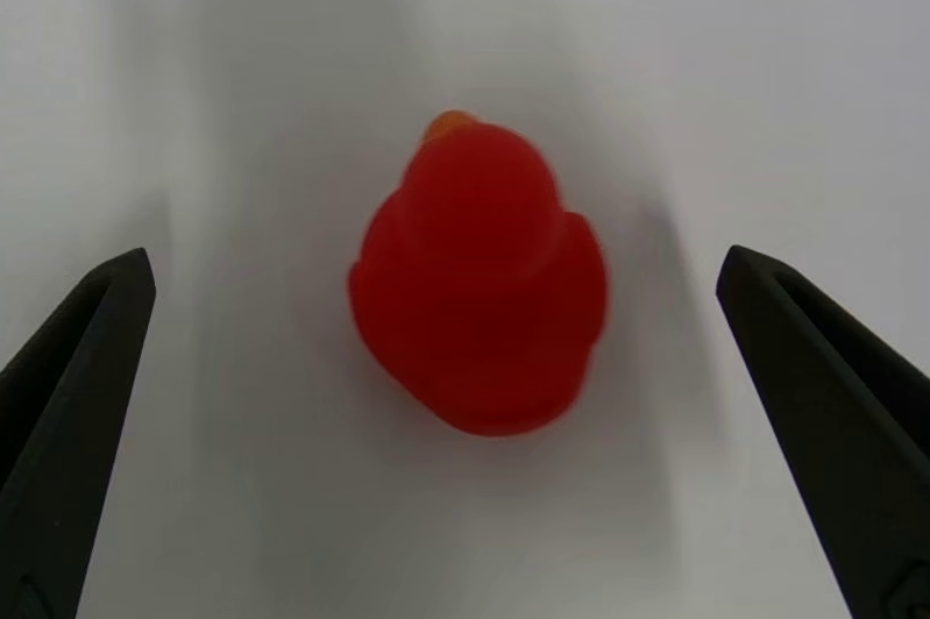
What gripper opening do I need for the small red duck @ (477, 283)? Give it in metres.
0.044 metres
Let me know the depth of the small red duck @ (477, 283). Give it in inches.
4.6 inches
